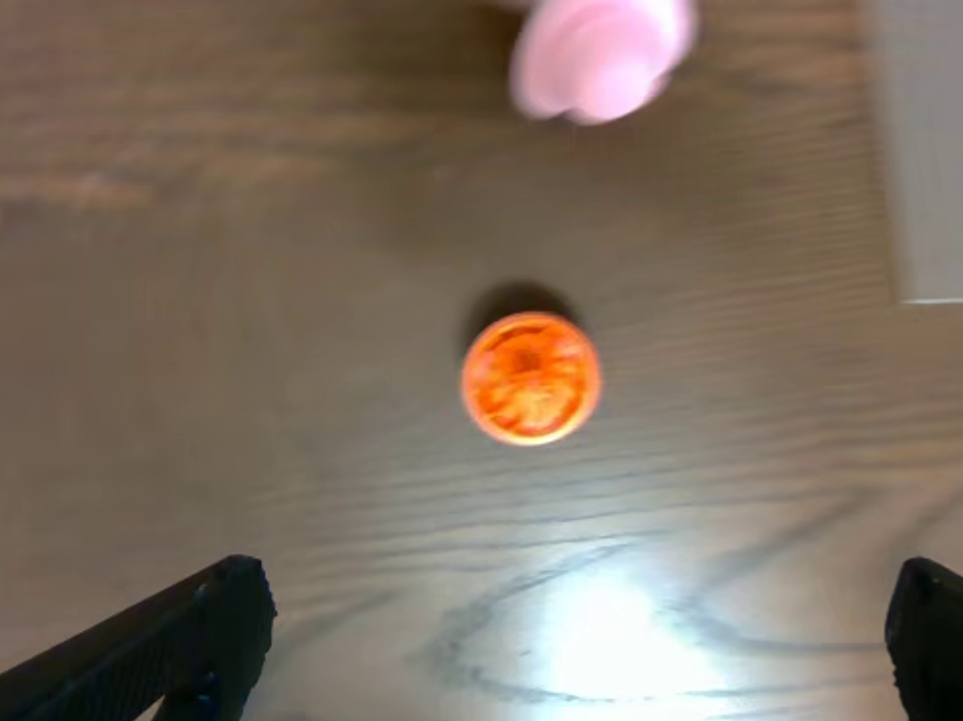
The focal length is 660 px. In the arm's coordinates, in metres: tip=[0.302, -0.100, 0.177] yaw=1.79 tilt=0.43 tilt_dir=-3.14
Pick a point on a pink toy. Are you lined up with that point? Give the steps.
Pink toy: at (600, 49)
Where the gripper would land: (523, 433)
Error right in the picture ≈ 0.025 m
Error up in the picture ≈ 0.139 m
Picture right, in the arm's axes = (cos(yaw), sin(yaw)) = (cos(1.79), sin(1.79)) = (-0.217, 0.976)
Picture up, in the arm's axes = (-sin(yaw), cos(yaw)) = (-0.976, -0.217)
Move = error right × picture right + error up × picture up = 0.025 × (-0.217, 0.976) + 0.139 × (-0.976, -0.217) = (-0.141, -0.006) m
New position = tip + move = (0.302, -0.100) + (-0.141, -0.006) = (0.161, -0.106) m
Distance to move = √((-0.141)² + (-0.006)²) = 0.141 m
Lined up (within 0.02 m)? 0.141 ≥ 0.02, so no
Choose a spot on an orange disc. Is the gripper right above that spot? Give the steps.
Orange disc: at (529, 378)
Where the gripper would land: (523, 433)
Error right in the picture ≈ 0.002 m
Error up in the picture ≈ 0.022 m
Picture right, in the arm's axes = (cos(yaw), sin(yaw)) = (cos(1.79), sin(1.79)) = (-0.217, 0.976)
Picture up, in the arm's axes = (-sin(yaw), cos(yaw)) = (-0.976, -0.217)
Move = error right × picture right + error up × picture up = 0.002 × (-0.217, 0.976) + 0.022 × (-0.976, -0.217) = (-0.022, -0.003) m
New position = tip + move = (0.302, -0.100) + (-0.022, -0.003) = (0.280, -0.103) m
Distance to move = √((-0.022)² + (-0.003)²) = 0.022 m
Lined up (within 0.02 m)? 0.022 ≥ 0.02, so no
